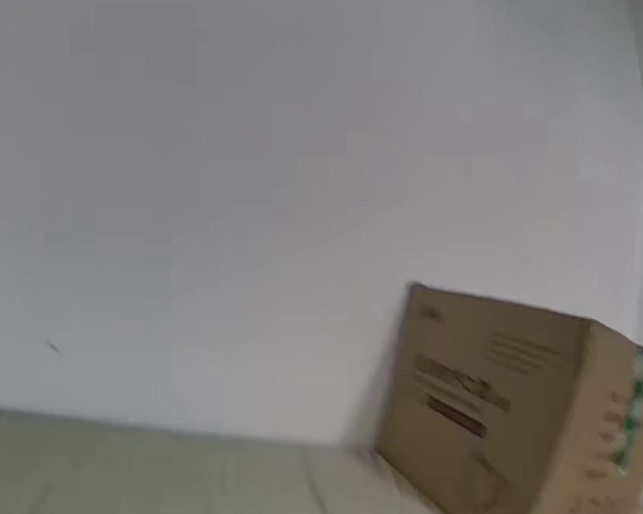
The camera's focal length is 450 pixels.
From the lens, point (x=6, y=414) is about 82.0 cm away.
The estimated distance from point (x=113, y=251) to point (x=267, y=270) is 38.7 cm.
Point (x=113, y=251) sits 98.0 cm from the camera.
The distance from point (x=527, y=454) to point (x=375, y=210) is 73.4 cm.
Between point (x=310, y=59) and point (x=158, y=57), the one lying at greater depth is point (x=310, y=59).
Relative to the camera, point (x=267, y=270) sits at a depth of 114.5 cm.
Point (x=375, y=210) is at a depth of 127.9 cm.
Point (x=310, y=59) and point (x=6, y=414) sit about 122.2 cm from each other.
